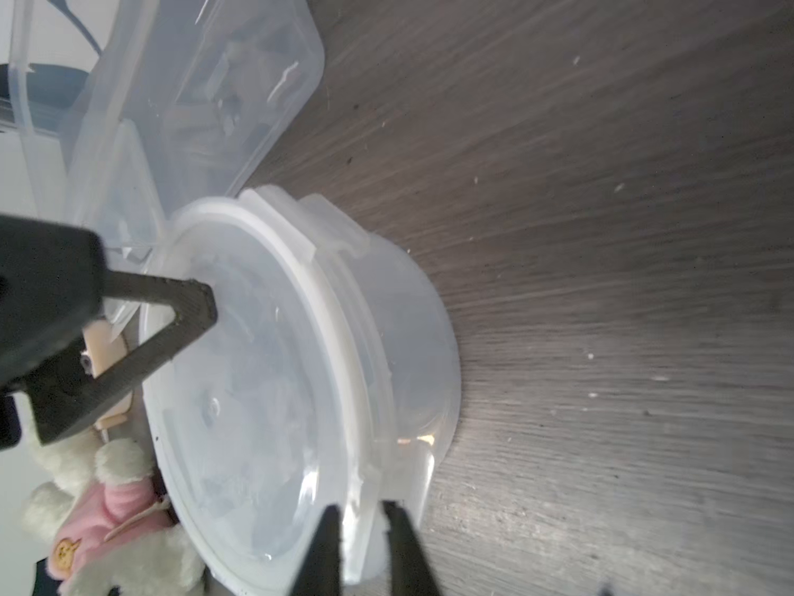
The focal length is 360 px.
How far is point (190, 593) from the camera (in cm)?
35.7
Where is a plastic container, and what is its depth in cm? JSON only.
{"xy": [335, 360], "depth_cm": 10.7}
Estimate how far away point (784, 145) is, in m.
0.100
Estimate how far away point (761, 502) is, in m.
0.110
